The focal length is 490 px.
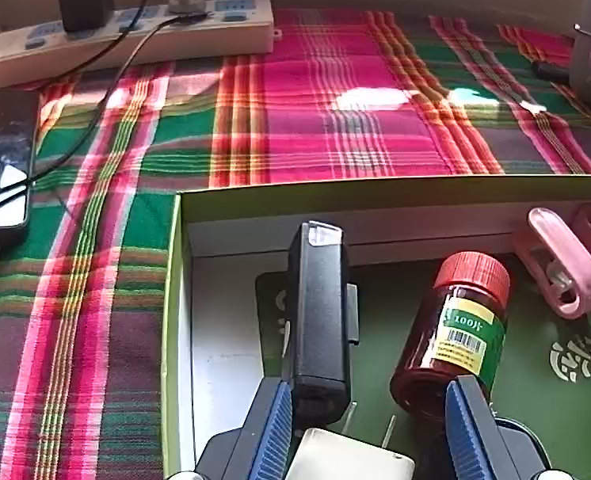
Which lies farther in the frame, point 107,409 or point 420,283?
point 420,283

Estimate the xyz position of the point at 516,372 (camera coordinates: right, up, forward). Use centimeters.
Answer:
(8.1, -4.9, 16.1)

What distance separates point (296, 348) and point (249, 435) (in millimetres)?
48

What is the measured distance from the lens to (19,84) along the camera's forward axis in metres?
0.332

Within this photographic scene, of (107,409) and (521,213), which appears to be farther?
(521,213)

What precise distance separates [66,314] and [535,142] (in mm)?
281

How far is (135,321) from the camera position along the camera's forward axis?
7.01 inches

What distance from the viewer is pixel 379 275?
195mm

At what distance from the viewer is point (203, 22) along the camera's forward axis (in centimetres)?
34.5

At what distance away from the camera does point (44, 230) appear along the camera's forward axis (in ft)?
0.706

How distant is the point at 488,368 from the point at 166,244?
0.139 meters

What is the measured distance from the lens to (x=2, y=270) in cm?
19.6

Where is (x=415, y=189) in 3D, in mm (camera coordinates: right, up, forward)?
(47, 20, 188)

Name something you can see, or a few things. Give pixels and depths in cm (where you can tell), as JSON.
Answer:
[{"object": "white power strip", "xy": [188, 43], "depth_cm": 34.2}, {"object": "green-rimmed shallow box", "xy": [177, 327]}, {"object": "red-capped brown bottle", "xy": [453, 336], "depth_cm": 13.7}]

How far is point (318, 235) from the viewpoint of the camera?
17.1 centimetres

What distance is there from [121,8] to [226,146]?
0.326m

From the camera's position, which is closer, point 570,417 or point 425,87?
point 570,417

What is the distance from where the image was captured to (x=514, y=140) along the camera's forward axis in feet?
0.924
